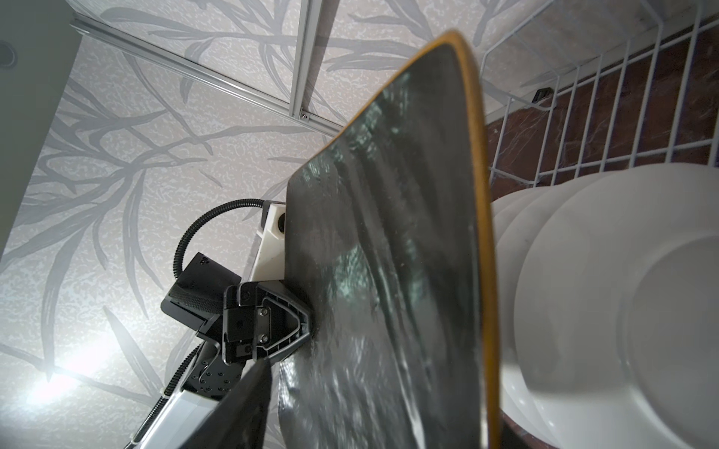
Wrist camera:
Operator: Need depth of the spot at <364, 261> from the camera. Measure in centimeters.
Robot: approximately 11.3 centimeters
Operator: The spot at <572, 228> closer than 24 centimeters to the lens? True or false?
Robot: true
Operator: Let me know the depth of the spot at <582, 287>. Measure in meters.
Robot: approximately 0.147 meters
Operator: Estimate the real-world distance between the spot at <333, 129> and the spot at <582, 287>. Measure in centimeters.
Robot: approximately 75.3 centimeters
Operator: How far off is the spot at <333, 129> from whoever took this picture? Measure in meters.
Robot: approximately 0.801 meters
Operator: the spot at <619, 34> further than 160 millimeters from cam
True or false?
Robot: true
